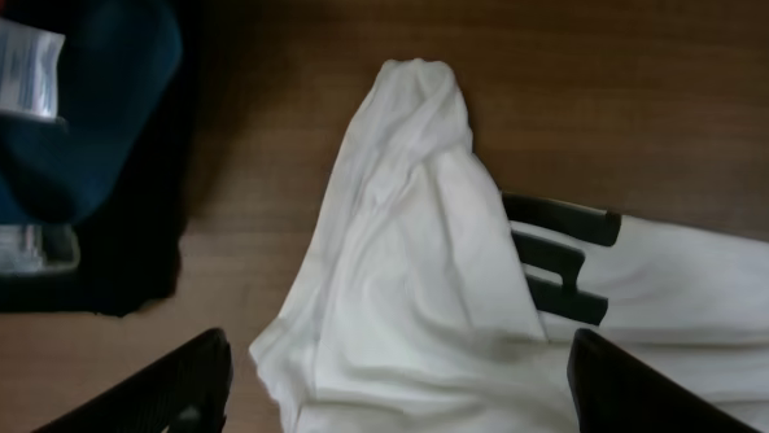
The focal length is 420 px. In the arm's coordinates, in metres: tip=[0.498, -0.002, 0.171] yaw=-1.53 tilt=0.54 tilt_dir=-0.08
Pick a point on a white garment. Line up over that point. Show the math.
White garment: at (407, 346)
Where the gripper would land: (383, 274)
Offset right in the picture ≈ 0.016 m
Offset up in the picture ≈ -0.047 m
Picture right, in the arm's axes = (cos(yaw), sin(yaw)) = (cos(-1.53), sin(-1.53)) = (0.041, -0.999)
Picture up, in the arm's axes = (-sin(yaw), cos(yaw)) = (0.999, 0.041)
Move = offset right × picture right + offset up × picture up = 0.016 × (0.041, -0.999) + (-0.047) × (0.999, 0.041) = (-0.046, -0.018) m
Target = tip + move = (0.498, -0.002) + (-0.046, -0.018) = (0.452, -0.020) m
Distance to move = √((-0.046)² + (-0.018)²) = 0.049 m
Lined up before the move (within 0.02 m)? 0.049 ≥ 0.02, so no
